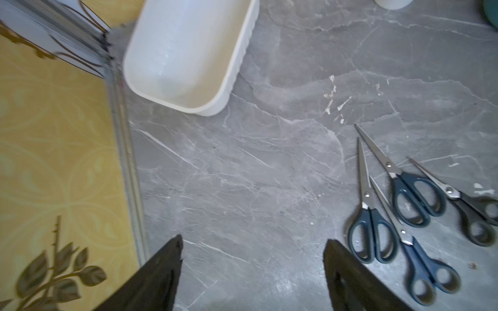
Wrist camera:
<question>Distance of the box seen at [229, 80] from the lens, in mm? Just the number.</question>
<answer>253</answer>
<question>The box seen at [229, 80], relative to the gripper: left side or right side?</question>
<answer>left</answer>
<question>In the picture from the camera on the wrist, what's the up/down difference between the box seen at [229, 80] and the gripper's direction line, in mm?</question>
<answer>59 up</answer>
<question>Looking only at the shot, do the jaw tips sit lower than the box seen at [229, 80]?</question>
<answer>yes</answer>
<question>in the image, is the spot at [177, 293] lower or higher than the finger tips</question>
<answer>lower</answer>
